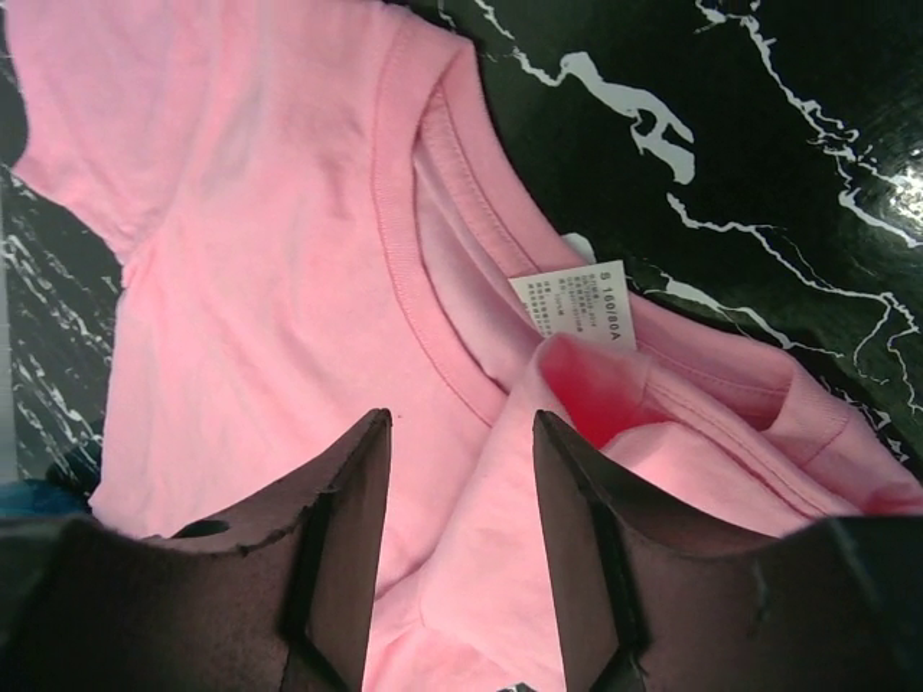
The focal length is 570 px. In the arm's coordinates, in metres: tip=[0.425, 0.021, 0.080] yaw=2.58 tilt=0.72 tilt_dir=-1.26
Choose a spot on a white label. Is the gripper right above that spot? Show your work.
White label: pixel (581, 302)
Spot straight below the gripper: (538, 363)
Gap right in the image ≈ 0.005 m
Gap up in the image ≈ 0.016 m
Image right, in the arm's axes = (cos(yaw), sin(yaw)) = (cos(2.58), sin(2.58)) = (-0.846, 0.533)
Image up, in the arm's axes = (-sin(yaw), cos(yaw)) = (-0.533, -0.846)
Move = gap right × image right + gap up × image up = 0.005 × (-0.846, 0.533) + 0.016 × (-0.533, -0.846) = (-0.013, -0.011) m
Target = tip + move = (0.425, 0.021) + (-0.013, -0.011) = (0.412, 0.010) m
Length of the move = √((-0.013)² + (-0.011)²) = 0.017 m
Lined up (within 0.02 m)? 0.017 < 0.02, so yes
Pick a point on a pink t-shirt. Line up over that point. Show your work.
Pink t-shirt: pixel (293, 176)
Spot straight below the gripper: (538, 363)
Gap right in the image ≈ -0.131 m
Gap up in the image ≈ 0.047 m
Image right, in the arm's axes = (cos(yaw), sin(yaw)) = (cos(2.58), sin(2.58)) = (-0.846, 0.533)
Image up, in the arm's axes = (-sin(yaw), cos(yaw)) = (-0.533, -0.846)
Move = gap right × image right + gap up × image up = -0.131 × (-0.846, 0.533) + 0.047 × (-0.533, -0.846) = (0.086, -0.110) m
Target = tip + move = (0.425, 0.021) + (0.086, -0.110) = (0.511, -0.089) m
Length of the move = √(0.086² + (-0.110)²) = 0.140 m
Lined up to begin with (within 0.02 m)? 0.140 ≥ 0.02, so no
